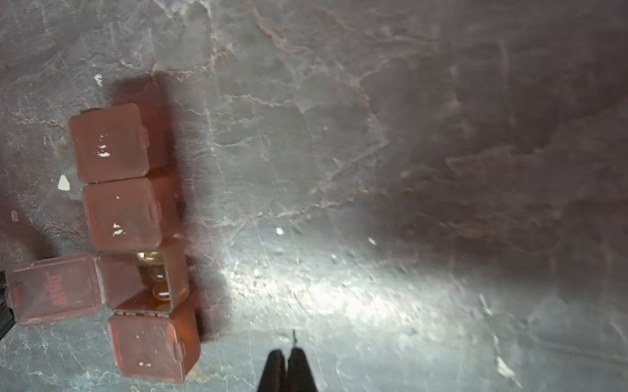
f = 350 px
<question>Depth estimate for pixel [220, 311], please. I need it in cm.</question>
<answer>16.6 centimeters.</answer>
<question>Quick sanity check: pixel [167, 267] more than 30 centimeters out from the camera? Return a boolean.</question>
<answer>False</answer>
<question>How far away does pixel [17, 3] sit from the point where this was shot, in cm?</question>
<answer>It's about 16.3 centimeters away.</answer>
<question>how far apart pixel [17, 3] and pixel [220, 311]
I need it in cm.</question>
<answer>Around 18.3 centimeters, point to point.</answer>
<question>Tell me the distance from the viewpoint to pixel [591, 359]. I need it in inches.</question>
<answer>Looks like 5.1 inches.</answer>
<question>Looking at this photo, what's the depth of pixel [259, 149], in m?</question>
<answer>Pixel [259, 149] sits about 0.144 meters away.</answer>
